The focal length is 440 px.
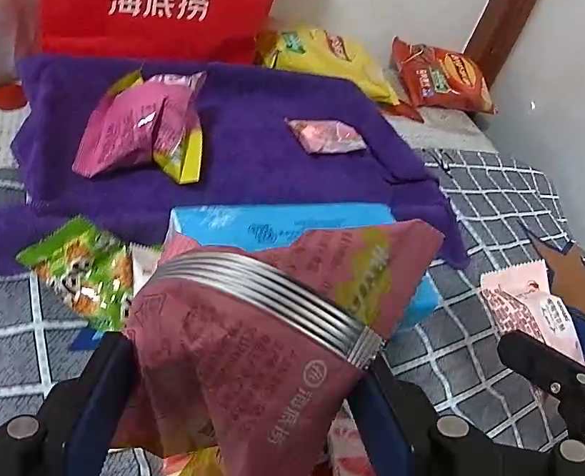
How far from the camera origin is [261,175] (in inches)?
14.41

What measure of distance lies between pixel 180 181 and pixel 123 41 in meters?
0.177

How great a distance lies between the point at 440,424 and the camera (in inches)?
3.02

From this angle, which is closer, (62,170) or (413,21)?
(62,170)

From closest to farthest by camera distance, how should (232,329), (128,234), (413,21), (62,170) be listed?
(232,329)
(128,234)
(62,170)
(413,21)

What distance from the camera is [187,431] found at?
105 mm

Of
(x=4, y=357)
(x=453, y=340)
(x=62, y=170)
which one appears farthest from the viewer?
(x=453, y=340)

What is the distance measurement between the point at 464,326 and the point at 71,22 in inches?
17.25

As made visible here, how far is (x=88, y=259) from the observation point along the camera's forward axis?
0.692 feet

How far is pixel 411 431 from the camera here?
0.250ft

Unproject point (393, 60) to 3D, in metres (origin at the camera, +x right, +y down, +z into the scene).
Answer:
(0.173, -0.289, 0.671)

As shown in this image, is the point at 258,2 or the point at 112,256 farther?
the point at 258,2

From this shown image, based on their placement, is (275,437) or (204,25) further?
(204,25)

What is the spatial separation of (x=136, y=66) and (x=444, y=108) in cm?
46.7

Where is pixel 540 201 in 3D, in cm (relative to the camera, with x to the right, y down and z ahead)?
(34.8, -4.8, 54.2)

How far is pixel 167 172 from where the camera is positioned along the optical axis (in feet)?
1.055

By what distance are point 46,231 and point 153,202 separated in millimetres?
89

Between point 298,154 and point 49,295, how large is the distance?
25.4 cm

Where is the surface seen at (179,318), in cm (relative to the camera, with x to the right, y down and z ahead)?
(-2.4, 1.7, 9.0)

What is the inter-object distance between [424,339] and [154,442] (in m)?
0.246

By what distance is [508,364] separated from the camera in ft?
0.600

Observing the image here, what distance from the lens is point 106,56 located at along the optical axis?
0.370 meters

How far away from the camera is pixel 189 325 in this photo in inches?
3.50
